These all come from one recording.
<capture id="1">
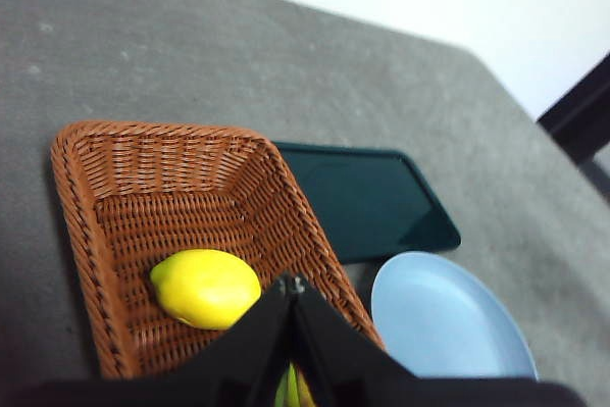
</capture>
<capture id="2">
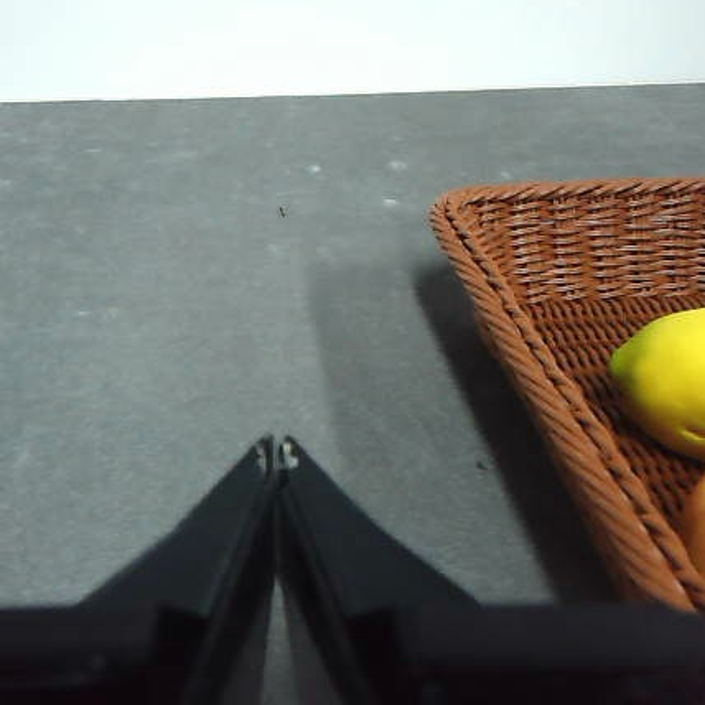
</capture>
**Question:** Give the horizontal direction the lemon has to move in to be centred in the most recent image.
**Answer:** left

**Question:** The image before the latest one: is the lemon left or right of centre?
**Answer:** left

